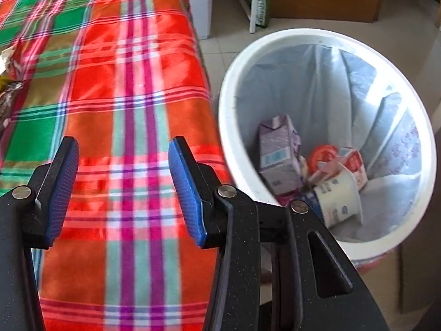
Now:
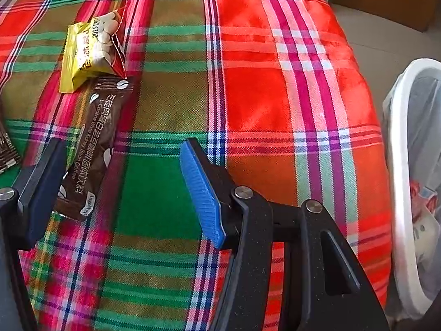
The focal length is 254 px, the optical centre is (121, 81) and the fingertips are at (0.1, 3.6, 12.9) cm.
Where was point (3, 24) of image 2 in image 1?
out of view
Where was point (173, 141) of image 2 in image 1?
[40, 111]
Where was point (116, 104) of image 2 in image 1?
[13, 96]
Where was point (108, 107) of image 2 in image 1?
[8, 99]
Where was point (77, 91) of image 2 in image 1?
out of view
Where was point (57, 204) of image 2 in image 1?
out of view
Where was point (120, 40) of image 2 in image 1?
[17, 61]
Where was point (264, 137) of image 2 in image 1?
[92, 102]
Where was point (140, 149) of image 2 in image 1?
[24, 117]
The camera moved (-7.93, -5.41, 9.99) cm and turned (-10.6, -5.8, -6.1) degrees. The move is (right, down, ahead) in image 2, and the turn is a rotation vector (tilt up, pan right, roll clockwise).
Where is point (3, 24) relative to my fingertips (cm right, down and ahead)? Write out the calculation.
Same point in image 1: out of view, so can't triangulate
Depth ~ 24.0 cm
Right of the camera ~ -12.3 cm
Down from the camera ~ -5.9 cm
Offset = (right, down, depth) - fingertips = (-12.3, -5.9, 24.0) - (0.1, 3.6, 12.9) = (-12.4, -9.5, 11.1) cm
Would the fingertips close on that exact spot? no
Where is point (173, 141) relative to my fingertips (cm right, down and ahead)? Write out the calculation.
Same point in image 1: (40, 111)
Lens distortion: small
With the camera's turn undone = (40, 111) rotated by (10.6, 5.8, 6.1) degrees = (68, 57)
Shift in x = 68 - 173 = -105 px
Pixels from centre = 68 - 121 = -53 px
Depth = (focal length * move right - pixels from centre * move ahead) / shift = (254 * (-7.93) - (-53) * 9.99) / (-105) = (-2014.22 - (-529.47)) / (-105) = -1484.75 / (-105) = 14.1 cm
Right of the camera ~ 3.0 cm
Down from the camera ~ 3.5 cm
Offset = (right, down, depth) - fingertips = (3.0, 3.5, 14.1) - (0.1, 3.6, 12.9) = (2.9, -0.1, 1.2) cm
Would the fingertips close on that exact spot? maybe
